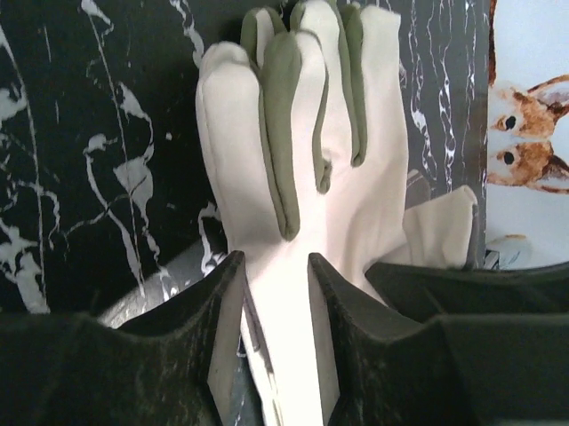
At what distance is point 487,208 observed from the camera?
1.696 ft

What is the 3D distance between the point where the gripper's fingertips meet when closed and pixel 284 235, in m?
0.02

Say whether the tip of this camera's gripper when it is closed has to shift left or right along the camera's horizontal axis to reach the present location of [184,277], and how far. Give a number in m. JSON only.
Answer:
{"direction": "left", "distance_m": 0.042}

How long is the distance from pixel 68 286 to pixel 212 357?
81 millimetres

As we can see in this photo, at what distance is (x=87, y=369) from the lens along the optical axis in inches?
1.29

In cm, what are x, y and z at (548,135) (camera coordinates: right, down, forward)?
(34.1, -10.2, 43.4)

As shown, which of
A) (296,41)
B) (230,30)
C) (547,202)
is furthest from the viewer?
(547,202)

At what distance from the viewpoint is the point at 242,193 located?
0.14 m

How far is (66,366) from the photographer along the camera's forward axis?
3.1 centimetres

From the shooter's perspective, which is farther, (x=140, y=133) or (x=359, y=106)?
(x=359, y=106)

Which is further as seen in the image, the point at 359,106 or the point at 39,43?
the point at 359,106

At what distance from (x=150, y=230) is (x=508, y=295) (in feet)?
0.53

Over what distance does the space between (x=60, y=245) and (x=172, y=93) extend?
0.239 ft

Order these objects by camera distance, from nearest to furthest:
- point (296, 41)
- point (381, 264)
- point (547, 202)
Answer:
point (296, 41) → point (381, 264) → point (547, 202)

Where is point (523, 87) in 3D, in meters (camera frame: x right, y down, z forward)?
(0.310, -0.163, 0.435)

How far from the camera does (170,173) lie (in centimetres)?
14.8

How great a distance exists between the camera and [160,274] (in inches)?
5.93

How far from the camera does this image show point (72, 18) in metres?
0.12

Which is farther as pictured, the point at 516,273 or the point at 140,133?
the point at 516,273

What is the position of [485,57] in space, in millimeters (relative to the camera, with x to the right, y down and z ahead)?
(233, -178, 385)

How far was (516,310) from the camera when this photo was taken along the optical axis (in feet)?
0.50

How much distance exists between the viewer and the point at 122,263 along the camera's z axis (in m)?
0.14

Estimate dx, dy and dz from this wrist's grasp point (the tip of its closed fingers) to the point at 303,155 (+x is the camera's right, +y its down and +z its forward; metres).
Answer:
(0.013, -0.046, 0.011)

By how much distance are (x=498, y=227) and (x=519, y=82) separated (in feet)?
0.67

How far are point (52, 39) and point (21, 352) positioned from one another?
0.391 feet

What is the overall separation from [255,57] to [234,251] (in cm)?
8.5

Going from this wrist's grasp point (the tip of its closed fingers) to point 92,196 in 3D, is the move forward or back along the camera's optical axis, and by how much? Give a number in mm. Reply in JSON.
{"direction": "back", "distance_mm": 21}
